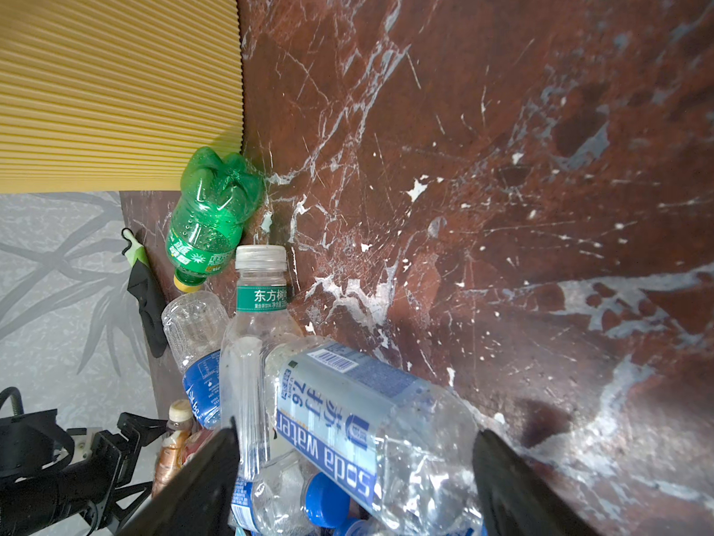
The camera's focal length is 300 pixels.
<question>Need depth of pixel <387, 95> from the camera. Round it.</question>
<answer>0.18 m from the camera.</answer>
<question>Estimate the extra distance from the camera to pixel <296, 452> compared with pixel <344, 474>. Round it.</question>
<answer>0.08 m.</answer>
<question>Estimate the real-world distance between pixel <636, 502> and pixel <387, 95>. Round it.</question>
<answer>They're about 0.21 m apart.</answer>
